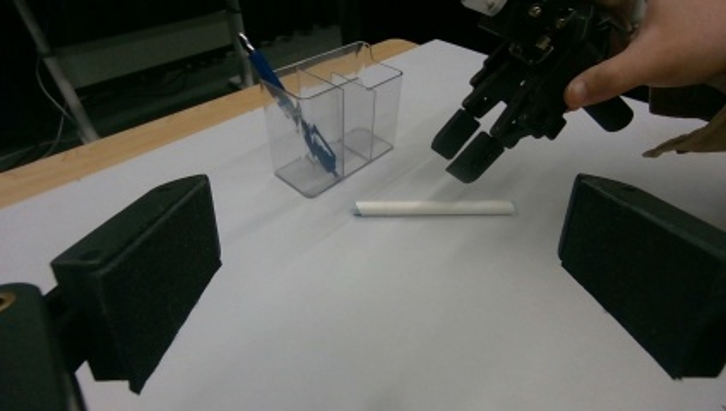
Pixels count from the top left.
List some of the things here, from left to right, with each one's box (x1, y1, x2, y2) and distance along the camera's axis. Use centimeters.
blue pen: [238, 33, 339, 178], 32.2 cm
clear plastic pen holder: [262, 43, 402, 197], 31.5 cm
white marker: [354, 200, 515, 217], 33.1 cm

